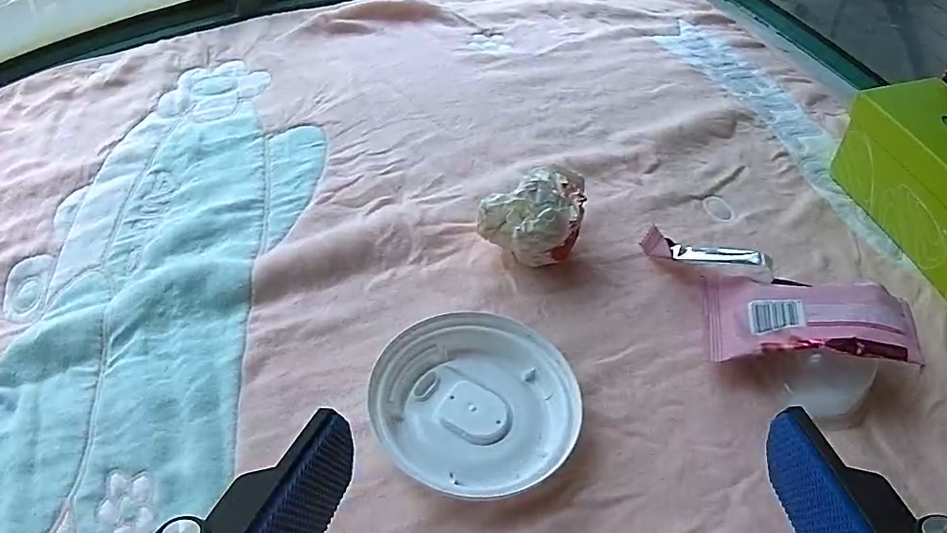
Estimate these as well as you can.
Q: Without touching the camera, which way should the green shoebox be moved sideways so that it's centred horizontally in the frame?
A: left
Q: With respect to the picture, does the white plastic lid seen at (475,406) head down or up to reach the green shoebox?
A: up
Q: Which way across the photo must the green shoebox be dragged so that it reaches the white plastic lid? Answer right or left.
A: left
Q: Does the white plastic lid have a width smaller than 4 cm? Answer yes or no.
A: no
